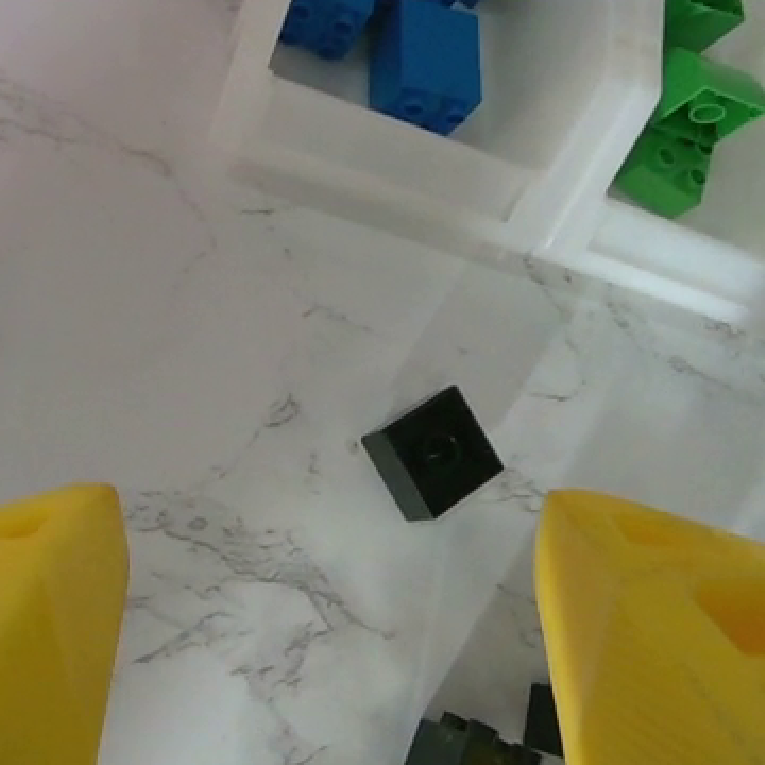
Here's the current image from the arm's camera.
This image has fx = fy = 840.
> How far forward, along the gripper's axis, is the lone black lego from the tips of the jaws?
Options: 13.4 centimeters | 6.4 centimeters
13.4 centimeters
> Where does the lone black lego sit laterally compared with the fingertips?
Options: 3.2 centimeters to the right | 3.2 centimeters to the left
3.2 centimeters to the right
